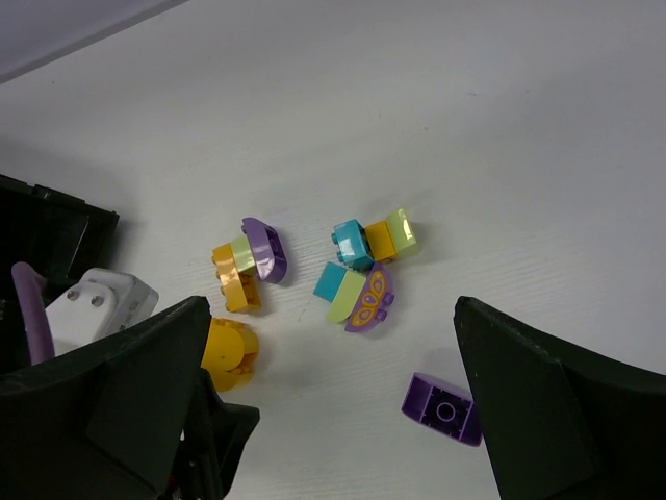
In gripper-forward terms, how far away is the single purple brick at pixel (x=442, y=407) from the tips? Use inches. about 1.1 in
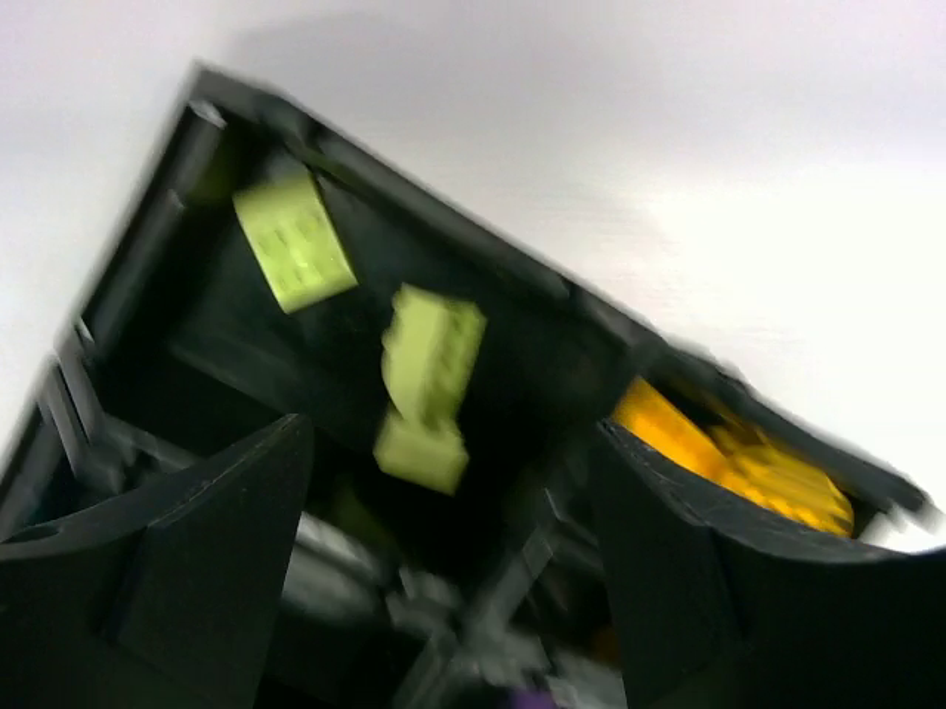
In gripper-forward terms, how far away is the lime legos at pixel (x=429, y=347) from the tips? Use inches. about 2.5 in
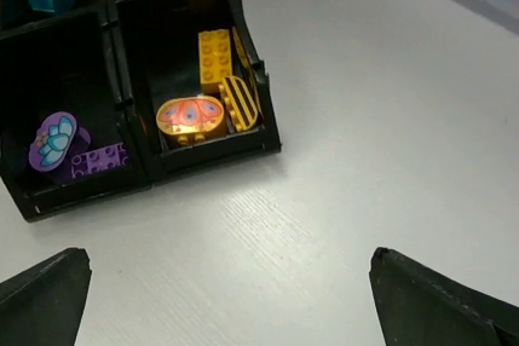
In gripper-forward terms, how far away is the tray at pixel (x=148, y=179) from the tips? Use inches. about 8.0 in
